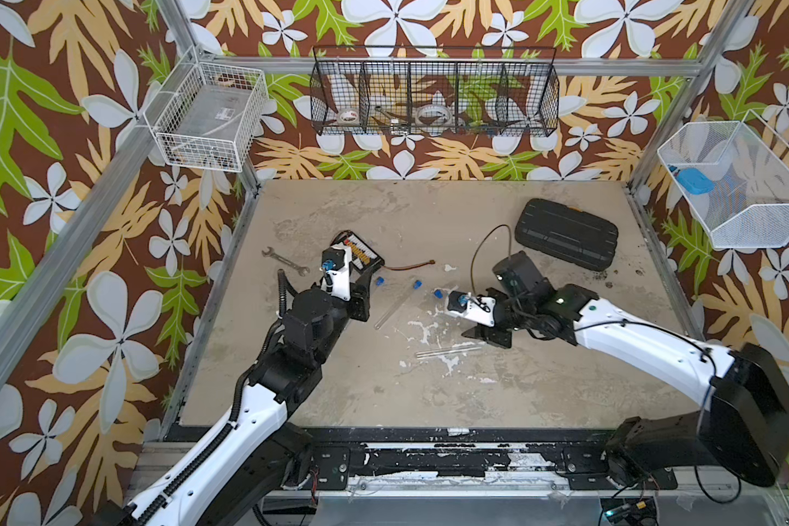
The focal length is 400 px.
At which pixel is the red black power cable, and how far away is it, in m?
(433, 261), 1.048 m
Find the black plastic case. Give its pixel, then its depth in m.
(546, 228), 1.050 m
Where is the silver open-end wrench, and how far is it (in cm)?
(301, 270), 103.1 cm
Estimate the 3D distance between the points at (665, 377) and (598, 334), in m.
0.089
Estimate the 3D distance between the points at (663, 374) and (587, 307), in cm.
12.3
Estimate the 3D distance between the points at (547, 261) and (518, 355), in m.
0.276
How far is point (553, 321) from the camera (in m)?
0.593
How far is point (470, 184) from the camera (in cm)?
123.8
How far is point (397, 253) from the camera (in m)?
1.070
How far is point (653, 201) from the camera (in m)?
1.186
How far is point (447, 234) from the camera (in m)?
1.113
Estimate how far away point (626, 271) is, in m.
1.036
